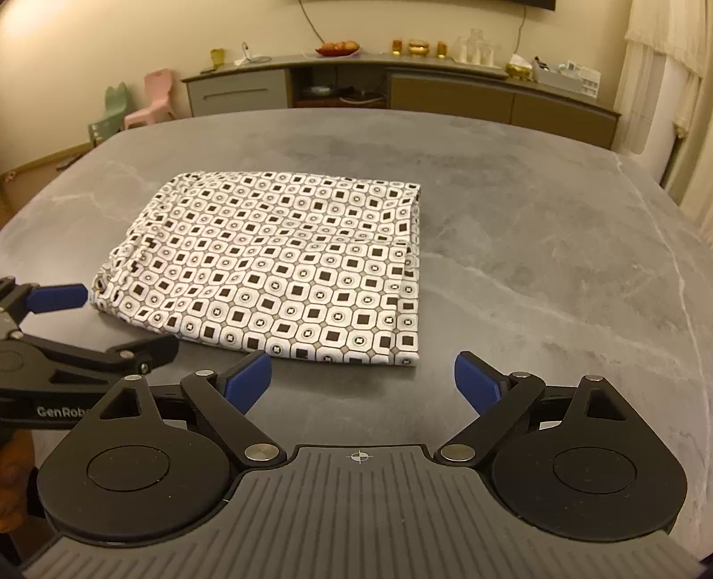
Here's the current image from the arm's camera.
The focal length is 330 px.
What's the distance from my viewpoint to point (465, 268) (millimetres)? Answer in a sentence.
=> I'd say 239 millimeters.
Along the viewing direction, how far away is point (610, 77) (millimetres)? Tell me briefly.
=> Roughly 1132 millimeters.
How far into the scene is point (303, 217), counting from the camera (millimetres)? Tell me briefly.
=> Roughly 253 millimeters from the viewpoint.
